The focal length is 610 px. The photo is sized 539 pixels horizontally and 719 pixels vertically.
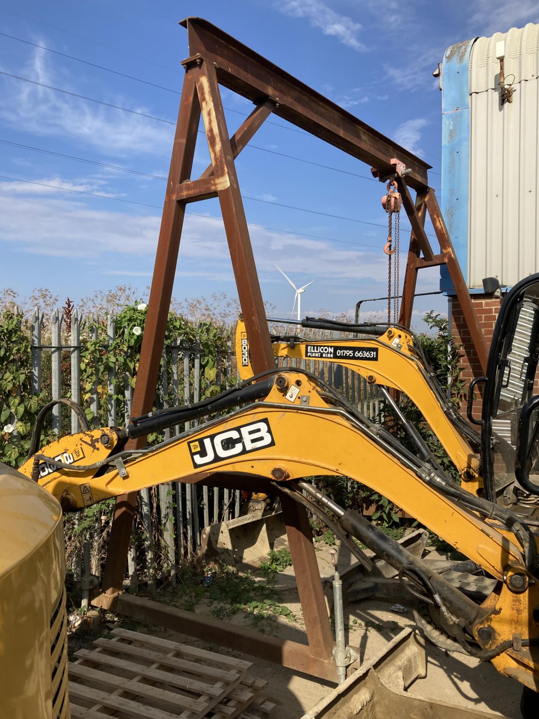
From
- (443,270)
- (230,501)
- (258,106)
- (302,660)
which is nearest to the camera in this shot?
(302,660)

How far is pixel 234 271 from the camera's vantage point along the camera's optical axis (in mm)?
4264

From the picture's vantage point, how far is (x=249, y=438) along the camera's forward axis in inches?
138

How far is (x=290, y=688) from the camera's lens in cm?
424

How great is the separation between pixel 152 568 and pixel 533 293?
419cm

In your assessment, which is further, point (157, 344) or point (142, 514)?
point (142, 514)

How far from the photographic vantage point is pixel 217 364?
700cm

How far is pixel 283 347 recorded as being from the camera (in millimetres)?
6603

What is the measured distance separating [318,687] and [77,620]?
2033 millimetres

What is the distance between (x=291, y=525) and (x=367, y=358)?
8.15 feet

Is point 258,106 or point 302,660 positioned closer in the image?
point 302,660

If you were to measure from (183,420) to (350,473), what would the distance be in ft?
3.54

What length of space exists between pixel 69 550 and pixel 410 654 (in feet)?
9.32

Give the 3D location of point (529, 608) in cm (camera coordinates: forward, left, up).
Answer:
(300, -127, -122)

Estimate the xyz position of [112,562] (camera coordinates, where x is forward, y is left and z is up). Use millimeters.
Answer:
(4863, 1262, -1625)

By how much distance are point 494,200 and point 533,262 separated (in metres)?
1.06

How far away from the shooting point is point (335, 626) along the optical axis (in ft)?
15.6

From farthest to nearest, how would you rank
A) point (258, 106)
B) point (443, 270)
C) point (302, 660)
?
point (443, 270) → point (258, 106) → point (302, 660)

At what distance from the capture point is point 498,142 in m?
8.48

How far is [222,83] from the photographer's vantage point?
464 centimetres

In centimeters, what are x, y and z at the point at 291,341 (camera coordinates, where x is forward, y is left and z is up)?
(651, -24, 19)

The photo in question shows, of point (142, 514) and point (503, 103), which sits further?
point (503, 103)

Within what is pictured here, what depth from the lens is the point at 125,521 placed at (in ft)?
15.6
